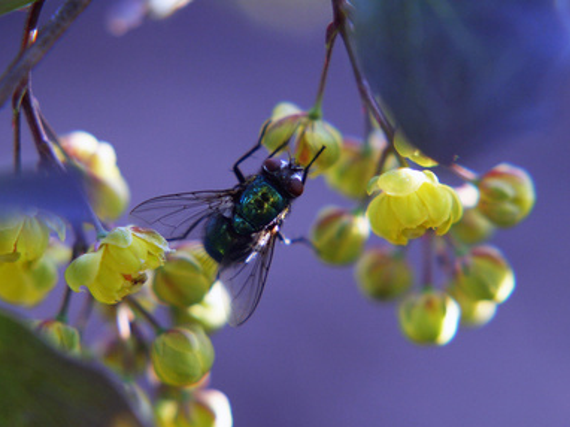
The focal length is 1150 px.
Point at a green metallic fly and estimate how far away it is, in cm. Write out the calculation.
Location: (235, 223)
Opposite edges: (205, 248), (324, 148)
Span in the image = √((324 − 205)² + (248 − 148)²) = 155 px
Physical span ≈ 1.1 cm
Distance from the camera = focal length × physical span ÷ span in the image = 1150 × 1.1 ÷ 155 = 8.2 cm
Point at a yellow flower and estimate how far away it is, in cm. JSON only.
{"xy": [118, 263], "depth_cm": 6.5}
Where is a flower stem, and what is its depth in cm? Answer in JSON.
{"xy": [324, 72], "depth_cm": 6.8}
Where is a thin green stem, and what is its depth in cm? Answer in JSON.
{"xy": [67, 290], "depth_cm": 6.9}
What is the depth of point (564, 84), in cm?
5.4
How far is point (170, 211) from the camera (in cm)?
7.9
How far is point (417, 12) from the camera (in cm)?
5.4
